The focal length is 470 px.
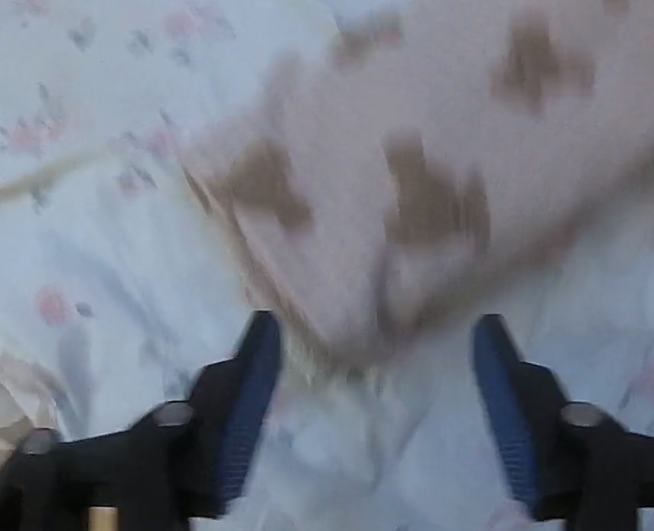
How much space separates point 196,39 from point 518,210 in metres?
0.20

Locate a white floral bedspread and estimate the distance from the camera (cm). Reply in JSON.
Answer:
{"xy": [82, 37], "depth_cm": 24.4}

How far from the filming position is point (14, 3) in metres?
0.25

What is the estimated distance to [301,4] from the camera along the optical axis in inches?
9.21

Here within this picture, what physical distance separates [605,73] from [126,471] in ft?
0.89

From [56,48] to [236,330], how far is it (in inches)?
8.45

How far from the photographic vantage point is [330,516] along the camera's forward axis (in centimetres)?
20.0

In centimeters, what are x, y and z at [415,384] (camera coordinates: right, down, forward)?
(3.9, 5.5, 20.7)

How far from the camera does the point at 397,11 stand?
0.23 m

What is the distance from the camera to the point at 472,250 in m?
0.21

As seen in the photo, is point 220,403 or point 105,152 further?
point 105,152

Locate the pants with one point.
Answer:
(495, 112)

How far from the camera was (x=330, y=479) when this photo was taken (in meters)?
0.20

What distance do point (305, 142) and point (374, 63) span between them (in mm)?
54

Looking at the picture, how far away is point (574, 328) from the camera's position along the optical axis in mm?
205

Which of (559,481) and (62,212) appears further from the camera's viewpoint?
(62,212)

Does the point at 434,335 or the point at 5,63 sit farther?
the point at 5,63

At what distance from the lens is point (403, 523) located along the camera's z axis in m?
0.20

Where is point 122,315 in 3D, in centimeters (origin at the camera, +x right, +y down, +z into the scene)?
(-10.0, 2.6, 21.5)
